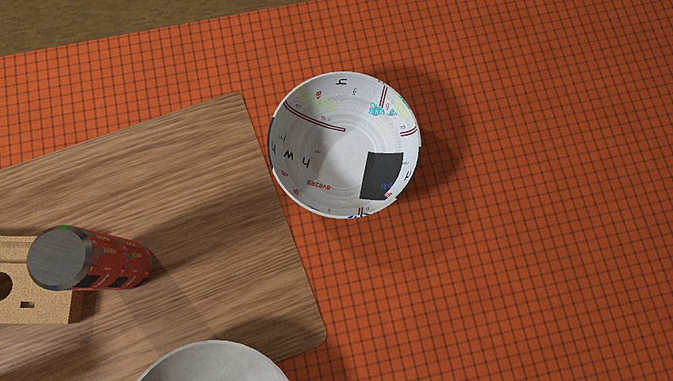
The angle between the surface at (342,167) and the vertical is 90 degrees.
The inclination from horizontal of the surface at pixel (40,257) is 0 degrees.
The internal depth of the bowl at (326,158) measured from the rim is 2.0 in.
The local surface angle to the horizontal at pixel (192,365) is 41 degrees.
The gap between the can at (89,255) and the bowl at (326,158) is 6.2 in.
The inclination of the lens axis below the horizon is 77 degrees.
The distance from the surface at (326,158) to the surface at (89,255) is 10.3 in.
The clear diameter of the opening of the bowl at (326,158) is 6.2 in.
